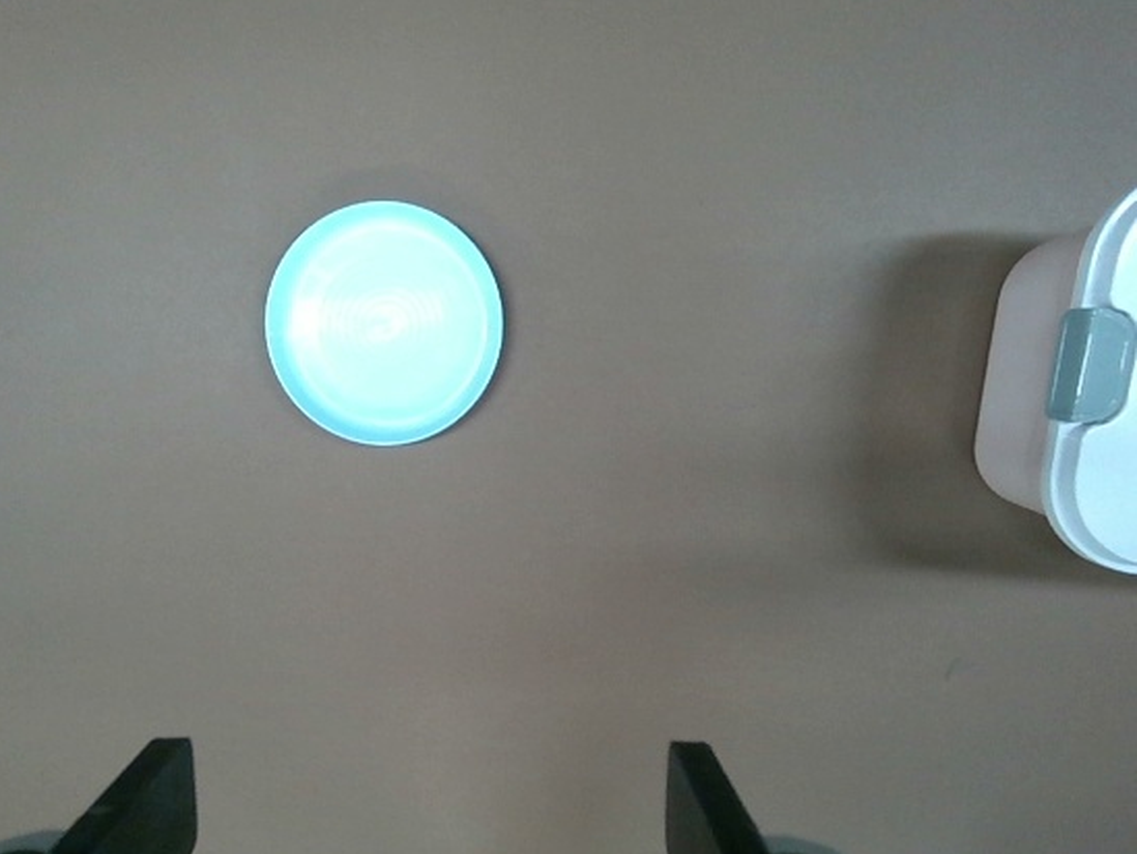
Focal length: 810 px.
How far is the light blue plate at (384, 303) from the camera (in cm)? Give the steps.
True size ~ 18.5 cm
Edges: (384, 202), (384, 444)
Size in the image = 444 - 202 = 242 px
Depth = focal length * true size / size in the image = 810 * 18.5 / 242 = 61.9 cm
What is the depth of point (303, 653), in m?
0.681
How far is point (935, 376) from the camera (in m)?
0.611
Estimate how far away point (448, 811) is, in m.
0.692
